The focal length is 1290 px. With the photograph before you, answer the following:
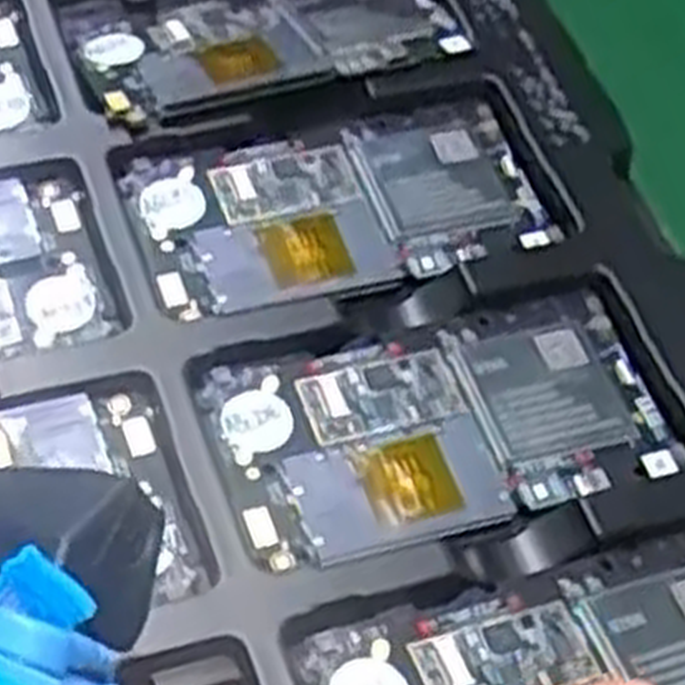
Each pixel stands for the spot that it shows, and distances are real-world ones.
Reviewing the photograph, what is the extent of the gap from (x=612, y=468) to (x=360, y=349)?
78 millimetres

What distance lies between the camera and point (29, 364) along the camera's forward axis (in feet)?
1.19

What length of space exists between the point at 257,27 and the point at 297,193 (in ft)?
0.25

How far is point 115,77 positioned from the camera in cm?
43.0

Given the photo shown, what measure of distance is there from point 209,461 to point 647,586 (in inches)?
4.76

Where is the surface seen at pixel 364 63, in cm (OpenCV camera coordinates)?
(0.6, -9.0, 44.1)

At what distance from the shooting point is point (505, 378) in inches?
15.10

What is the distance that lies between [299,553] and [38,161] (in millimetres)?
155

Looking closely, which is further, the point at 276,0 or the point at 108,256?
the point at 276,0

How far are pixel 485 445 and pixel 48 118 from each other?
0.17 metres

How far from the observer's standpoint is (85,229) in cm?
39.8

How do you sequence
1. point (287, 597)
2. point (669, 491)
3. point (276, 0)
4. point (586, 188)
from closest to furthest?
1. point (287, 597)
2. point (669, 491)
3. point (586, 188)
4. point (276, 0)

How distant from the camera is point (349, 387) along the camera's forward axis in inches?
14.75

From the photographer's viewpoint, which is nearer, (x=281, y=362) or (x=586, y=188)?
(x=281, y=362)

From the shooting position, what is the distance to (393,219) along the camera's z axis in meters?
0.41

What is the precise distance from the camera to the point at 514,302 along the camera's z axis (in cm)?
39.8

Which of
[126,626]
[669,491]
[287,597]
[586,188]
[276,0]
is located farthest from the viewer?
[276,0]

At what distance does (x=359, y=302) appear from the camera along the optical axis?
393 millimetres

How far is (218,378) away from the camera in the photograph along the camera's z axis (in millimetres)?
370

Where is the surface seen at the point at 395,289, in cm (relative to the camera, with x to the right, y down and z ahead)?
(1.5, -1.5, 39.9)

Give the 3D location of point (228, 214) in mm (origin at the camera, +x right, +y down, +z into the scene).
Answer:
(-36, -40, 411)

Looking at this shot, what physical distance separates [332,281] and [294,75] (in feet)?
0.28
